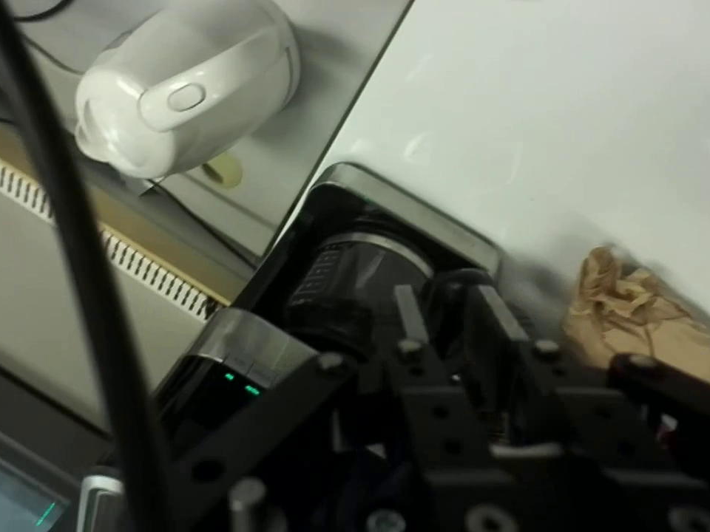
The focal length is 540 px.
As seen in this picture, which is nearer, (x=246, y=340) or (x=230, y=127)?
(x=246, y=340)

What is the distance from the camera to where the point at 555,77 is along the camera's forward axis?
0.357 metres

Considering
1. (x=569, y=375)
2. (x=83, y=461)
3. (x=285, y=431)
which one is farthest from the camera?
(x=83, y=461)

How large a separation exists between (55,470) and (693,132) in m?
0.650

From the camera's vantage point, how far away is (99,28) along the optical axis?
65.1 centimetres

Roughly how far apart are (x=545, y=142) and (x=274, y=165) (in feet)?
1.425

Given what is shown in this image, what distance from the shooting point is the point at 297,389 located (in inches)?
4.37

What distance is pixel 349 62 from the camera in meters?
0.615

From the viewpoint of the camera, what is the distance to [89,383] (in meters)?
0.643

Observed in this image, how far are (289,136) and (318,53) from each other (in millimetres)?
121

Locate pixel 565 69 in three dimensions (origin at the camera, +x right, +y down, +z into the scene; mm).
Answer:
(135, -127, 351)

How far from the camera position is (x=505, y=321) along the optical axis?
14.8cm

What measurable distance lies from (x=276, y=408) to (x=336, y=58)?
0.576 m

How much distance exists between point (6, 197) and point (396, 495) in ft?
2.725

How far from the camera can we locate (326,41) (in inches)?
24.08

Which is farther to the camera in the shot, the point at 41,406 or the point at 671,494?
the point at 41,406

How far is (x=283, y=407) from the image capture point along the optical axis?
10.5 cm

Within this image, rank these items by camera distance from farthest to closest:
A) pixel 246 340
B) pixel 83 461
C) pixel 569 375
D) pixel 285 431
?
pixel 83 461, pixel 246 340, pixel 569 375, pixel 285 431

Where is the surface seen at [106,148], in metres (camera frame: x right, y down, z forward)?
(-0.239, -0.114, 0.519)

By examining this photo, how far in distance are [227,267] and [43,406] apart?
28.8 centimetres

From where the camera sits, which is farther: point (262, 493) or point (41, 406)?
point (41, 406)

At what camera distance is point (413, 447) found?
0.311ft

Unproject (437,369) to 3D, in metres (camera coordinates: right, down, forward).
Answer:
(0.018, 0.023, 0.121)
